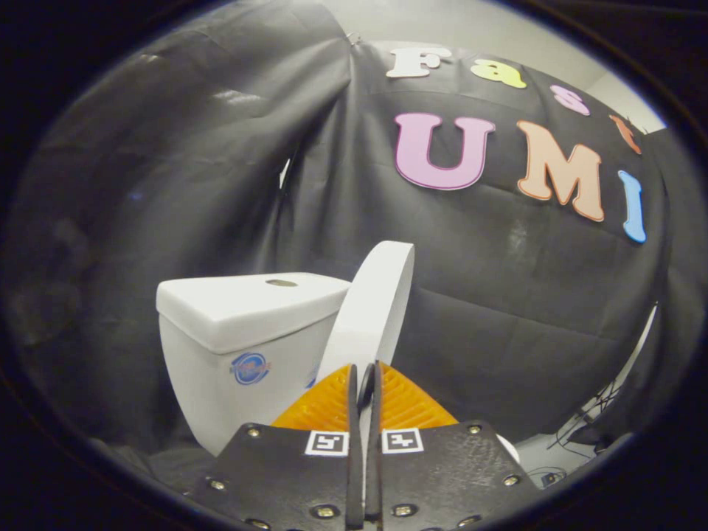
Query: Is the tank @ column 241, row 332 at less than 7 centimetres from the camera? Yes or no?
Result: No.
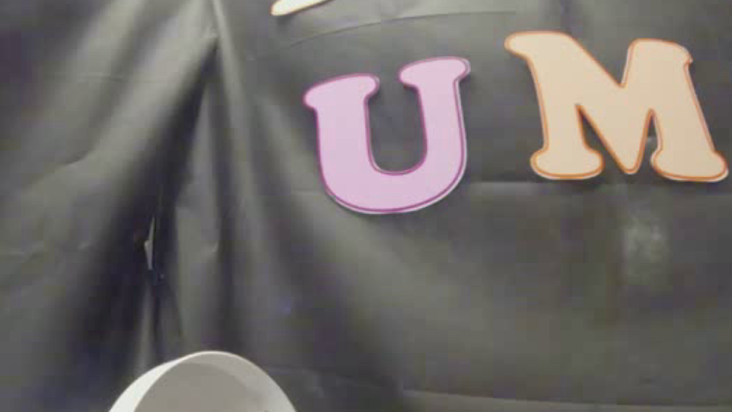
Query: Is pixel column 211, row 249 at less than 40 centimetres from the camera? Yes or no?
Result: No.
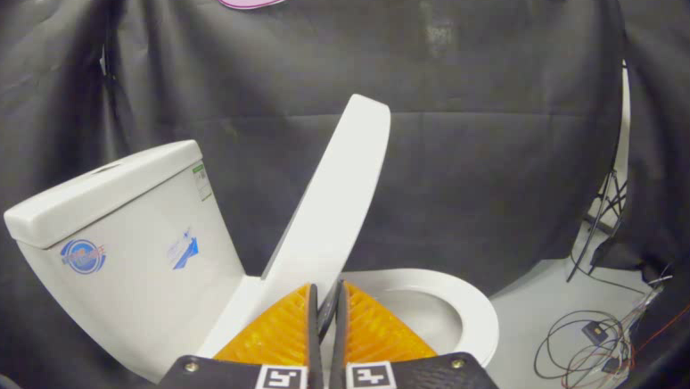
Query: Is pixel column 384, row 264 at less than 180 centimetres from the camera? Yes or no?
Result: Yes.
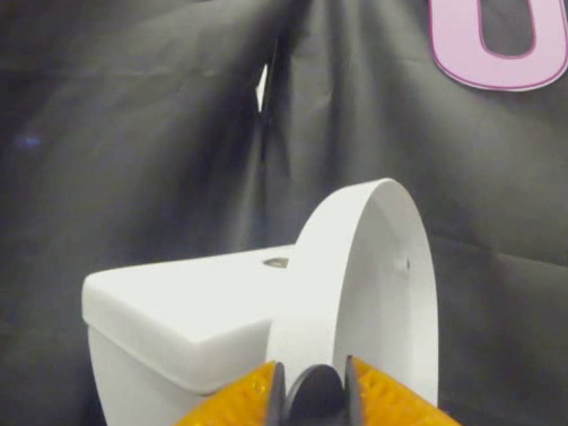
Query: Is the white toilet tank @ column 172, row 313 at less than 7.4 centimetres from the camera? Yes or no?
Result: No.
